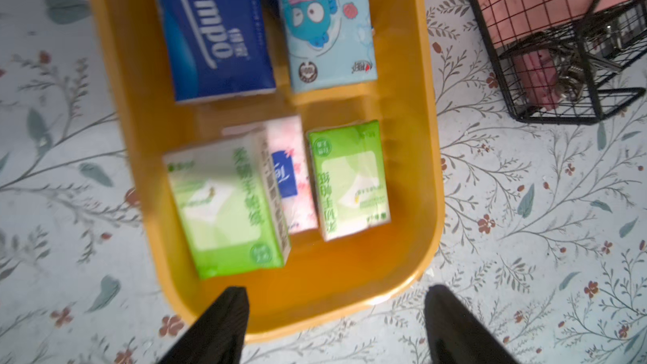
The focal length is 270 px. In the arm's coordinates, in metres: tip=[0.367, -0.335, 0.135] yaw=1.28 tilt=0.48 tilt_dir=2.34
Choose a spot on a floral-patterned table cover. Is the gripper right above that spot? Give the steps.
Floral-patterned table cover: at (575, 256)
Going straight down, the gripper lands at: (301, 225)
Error right in the image ≈ 0.294 m
Error up in the image ≈ -0.068 m
Image right, in the arm's axes = (cos(yaw), sin(yaw)) = (cos(1.28), sin(1.28)) = (0.287, 0.958)
Image up, in the arm's axes = (-sin(yaw), cos(yaw)) = (-0.958, 0.287)
Move = error right * image right + error up * image up = 0.294 * (0.287, 0.958) + (-0.068) * (-0.958, 0.287) = (0.150, 0.262) m
New position = tip + move = (0.367, -0.335) + (0.150, 0.262) = (0.517, -0.073) m
Distance to move = sqrt(0.150^2 + 0.262^2) = 0.302 m
Lined up (within 0.02 m)? 0.302 >= 0.02, so no
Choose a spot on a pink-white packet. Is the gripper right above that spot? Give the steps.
Pink-white packet: at (283, 129)
Going straight down, the gripper lands at: (301, 225)
Error right in the image ≈ -0.011 m
Error up in the image ≈ 0.058 m
Image right, in the arm's axes = (cos(yaw), sin(yaw)) = (cos(1.28), sin(1.28)) = (0.287, 0.958)
Image up, in the arm's axes = (-sin(yaw), cos(yaw)) = (-0.958, 0.287)
Move = error right * image right + error up * image up = -0.011 * (0.287, 0.958) + 0.058 * (-0.958, 0.287) = (-0.059, 0.006) m
New position = tip + move = (0.367, -0.335) + (-0.059, 0.006) = (0.308, -0.329) m
Distance to move = sqrt((-0.059)^2 + 0.006^2) = 0.059 m
Lined up (within 0.02 m)? 0.059 >= 0.02, so no
